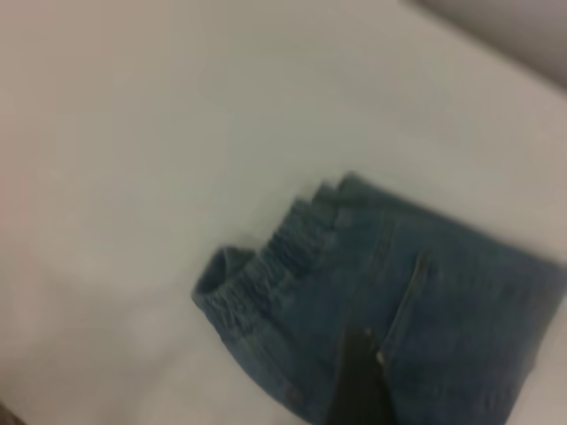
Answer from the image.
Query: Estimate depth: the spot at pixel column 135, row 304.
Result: 529mm
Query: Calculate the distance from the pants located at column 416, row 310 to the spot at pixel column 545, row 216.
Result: 163mm
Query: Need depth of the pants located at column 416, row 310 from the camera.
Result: 513mm
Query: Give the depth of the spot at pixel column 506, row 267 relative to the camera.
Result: 521mm
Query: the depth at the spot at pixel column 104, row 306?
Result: 530mm
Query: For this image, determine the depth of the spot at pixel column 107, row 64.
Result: 599mm
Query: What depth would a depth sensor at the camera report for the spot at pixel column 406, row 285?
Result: 521mm
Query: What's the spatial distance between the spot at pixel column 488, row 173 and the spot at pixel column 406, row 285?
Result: 147mm
